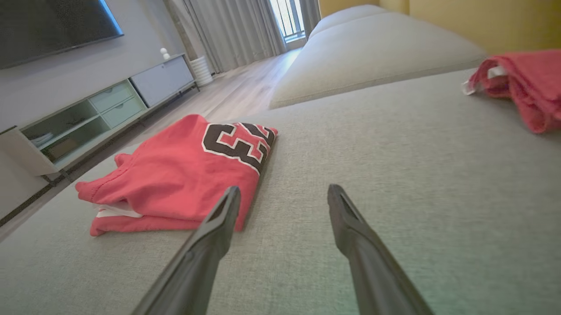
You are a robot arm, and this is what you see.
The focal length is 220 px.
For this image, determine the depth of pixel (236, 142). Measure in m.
I'd say 0.225 metres.
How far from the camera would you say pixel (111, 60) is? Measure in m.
Roughly 2.198 metres.
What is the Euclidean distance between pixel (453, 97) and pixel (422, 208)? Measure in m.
~0.185 metres
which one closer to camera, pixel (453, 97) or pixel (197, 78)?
It's pixel (453, 97).
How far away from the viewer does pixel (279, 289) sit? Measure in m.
It's roughly 0.144 metres from the lens.
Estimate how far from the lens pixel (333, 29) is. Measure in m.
1.147 metres, roughly.
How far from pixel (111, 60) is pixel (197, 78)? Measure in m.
1.070 metres or so.
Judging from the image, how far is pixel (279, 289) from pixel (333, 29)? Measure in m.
My estimate is 1.351 metres.
